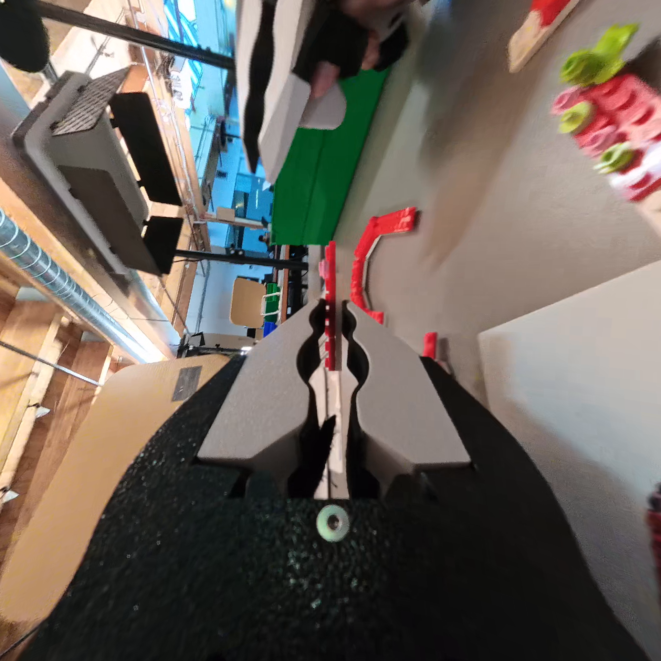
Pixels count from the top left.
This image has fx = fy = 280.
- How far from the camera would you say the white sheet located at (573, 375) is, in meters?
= 0.092
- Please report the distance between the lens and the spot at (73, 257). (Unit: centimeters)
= 287.0
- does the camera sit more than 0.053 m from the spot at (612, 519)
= Yes.
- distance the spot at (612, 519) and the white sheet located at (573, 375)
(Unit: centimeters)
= 4.1
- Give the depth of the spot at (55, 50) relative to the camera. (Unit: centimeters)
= 284.6
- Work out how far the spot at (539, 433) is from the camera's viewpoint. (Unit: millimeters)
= 100
